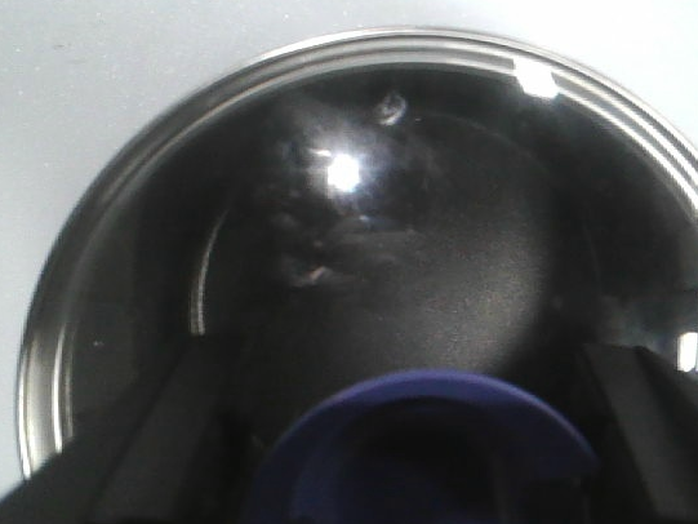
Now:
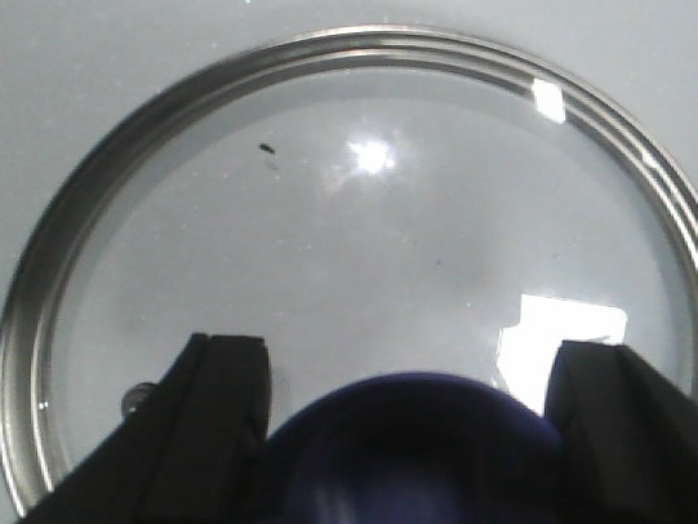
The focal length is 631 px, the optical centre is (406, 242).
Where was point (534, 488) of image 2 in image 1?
on the gripper
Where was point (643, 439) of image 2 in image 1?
on the gripper
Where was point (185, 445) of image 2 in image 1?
on the gripper
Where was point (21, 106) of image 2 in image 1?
out of view
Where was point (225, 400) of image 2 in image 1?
on the gripper
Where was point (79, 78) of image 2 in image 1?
out of view
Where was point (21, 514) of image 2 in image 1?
out of view
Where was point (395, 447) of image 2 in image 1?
moved
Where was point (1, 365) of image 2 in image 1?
out of view
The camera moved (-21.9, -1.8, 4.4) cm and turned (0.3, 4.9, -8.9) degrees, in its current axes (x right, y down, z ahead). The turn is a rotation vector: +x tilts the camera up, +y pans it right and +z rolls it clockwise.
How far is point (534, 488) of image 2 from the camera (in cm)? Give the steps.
In image 1: it moves with the camera, so can't triangulate
Depth by eye ≈ 9.9 cm
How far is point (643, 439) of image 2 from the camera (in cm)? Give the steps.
In image 1: it moves with the camera, so can't triangulate
Depth by eye ≈ 8.8 cm
